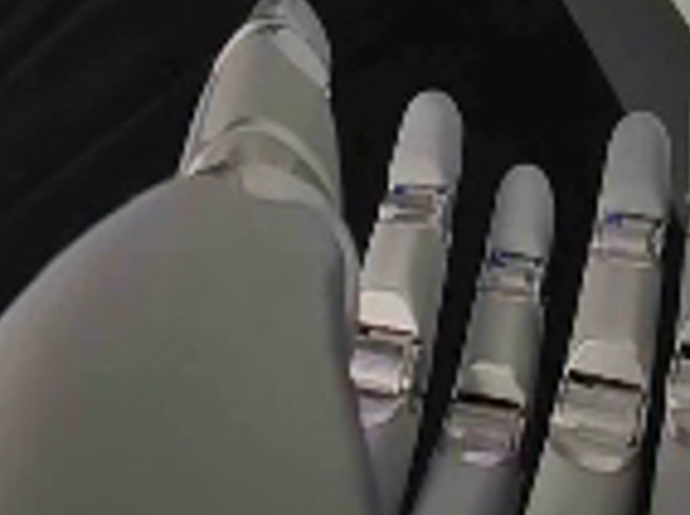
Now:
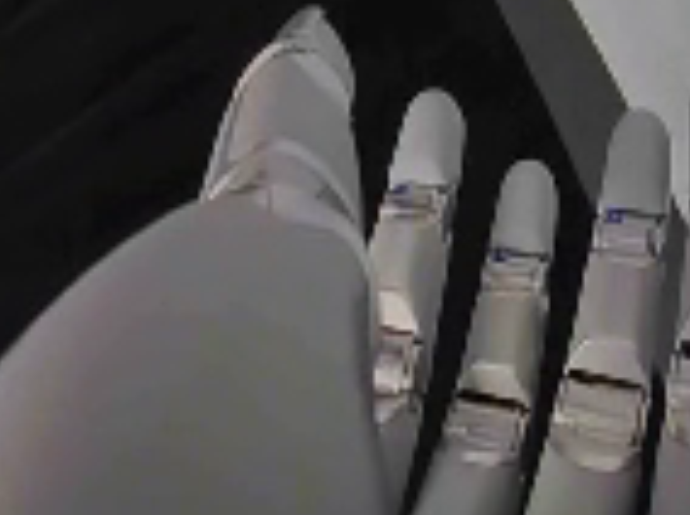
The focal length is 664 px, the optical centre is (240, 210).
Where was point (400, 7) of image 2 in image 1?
[447, 4]
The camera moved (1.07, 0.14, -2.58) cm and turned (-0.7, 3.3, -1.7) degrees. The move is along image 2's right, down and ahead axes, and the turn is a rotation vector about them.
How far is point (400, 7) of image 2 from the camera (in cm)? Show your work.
Same point in image 1: (447, 4)
Lens distortion: too large to triangulate
Estimated depth: about 77.1 cm
